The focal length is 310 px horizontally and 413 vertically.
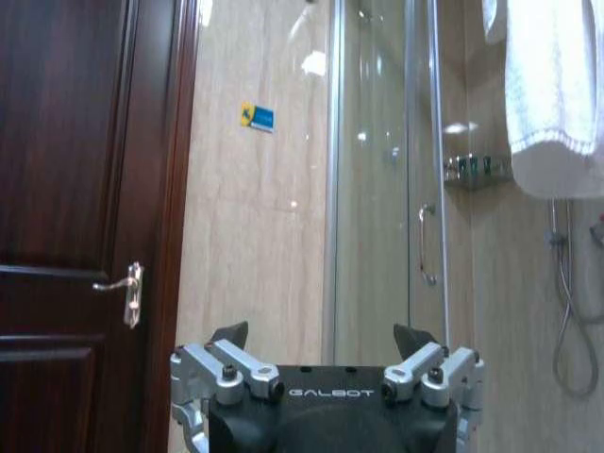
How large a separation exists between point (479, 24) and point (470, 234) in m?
0.833

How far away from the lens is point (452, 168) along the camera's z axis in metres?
1.490

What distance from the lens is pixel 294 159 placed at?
3.709ft

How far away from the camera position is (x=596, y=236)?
1089 mm

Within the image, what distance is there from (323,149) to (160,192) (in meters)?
0.590

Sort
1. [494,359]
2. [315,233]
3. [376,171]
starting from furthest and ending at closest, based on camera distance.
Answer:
[494,359]
[315,233]
[376,171]

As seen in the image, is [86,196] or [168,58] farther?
[168,58]

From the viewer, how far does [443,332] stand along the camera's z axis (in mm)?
723

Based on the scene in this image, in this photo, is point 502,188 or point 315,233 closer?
point 315,233

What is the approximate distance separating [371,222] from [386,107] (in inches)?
11.22

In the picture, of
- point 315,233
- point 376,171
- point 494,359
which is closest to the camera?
point 376,171

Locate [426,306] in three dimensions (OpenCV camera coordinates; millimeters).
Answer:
(308, 143, 765)

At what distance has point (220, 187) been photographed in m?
1.011

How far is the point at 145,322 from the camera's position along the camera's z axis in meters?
0.962

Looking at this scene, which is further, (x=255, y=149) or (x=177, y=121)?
(x=255, y=149)

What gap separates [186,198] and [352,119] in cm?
64.8

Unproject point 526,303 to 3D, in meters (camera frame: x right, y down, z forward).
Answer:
(0.943, 0.231, 1.277)

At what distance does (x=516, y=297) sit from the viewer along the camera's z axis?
1314mm

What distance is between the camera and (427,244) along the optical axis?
0.770 meters

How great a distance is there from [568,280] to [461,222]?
46.1 centimetres

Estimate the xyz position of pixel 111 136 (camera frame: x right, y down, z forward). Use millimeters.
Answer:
(-616, -227, 979)

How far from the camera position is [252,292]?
3.335 ft

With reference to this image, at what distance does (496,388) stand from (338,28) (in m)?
1.349
